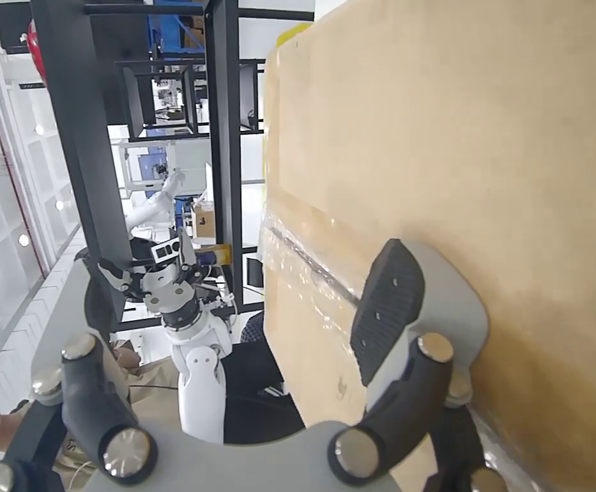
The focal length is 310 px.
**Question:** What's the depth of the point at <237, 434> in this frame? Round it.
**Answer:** 85 cm or so.

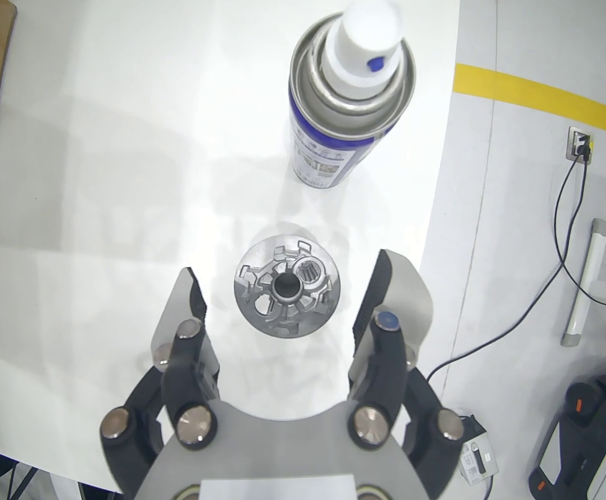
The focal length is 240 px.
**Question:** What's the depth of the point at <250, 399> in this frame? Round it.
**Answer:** 19 cm or so.

